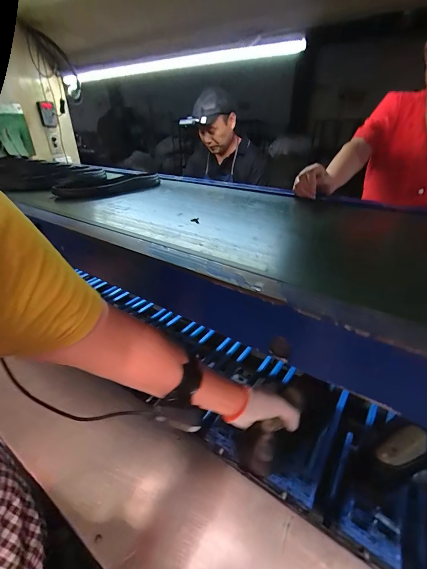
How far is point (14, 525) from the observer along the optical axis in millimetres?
388

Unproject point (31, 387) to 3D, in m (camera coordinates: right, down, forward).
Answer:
(-0.419, 0.236, 0.637)

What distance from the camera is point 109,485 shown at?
1.669ft

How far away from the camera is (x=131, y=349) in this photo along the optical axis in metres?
0.366

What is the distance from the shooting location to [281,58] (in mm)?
655

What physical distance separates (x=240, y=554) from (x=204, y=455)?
0.153 m

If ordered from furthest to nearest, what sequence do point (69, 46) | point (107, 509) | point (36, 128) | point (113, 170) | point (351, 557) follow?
point (36, 128)
point (69, 46)
point (113, 170)
point (107, 509)
point (351, 557)

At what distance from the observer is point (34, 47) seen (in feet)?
3.923

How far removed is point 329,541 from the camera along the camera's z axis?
1.418 ft

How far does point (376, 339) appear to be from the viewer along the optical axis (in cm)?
23.6

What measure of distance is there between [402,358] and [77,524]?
559mm

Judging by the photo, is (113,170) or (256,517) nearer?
(256,517)

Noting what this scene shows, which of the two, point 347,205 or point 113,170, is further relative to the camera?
point 113,170

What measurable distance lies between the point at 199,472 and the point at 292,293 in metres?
0.429

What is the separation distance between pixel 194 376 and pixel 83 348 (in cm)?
17.2

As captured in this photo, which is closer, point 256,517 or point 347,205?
point 256,517

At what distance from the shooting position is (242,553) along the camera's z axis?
1.404ft

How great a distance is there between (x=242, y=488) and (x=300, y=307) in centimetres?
40.9

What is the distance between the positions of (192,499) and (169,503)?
0.041m

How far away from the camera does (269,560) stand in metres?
0.419

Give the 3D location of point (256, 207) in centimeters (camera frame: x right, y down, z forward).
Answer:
(9.2, -16.4, 59.4)

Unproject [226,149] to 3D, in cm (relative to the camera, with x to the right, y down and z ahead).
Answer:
(5.8, -61.7, 127.0)

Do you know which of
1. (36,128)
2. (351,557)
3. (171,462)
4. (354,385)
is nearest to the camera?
(354,385)
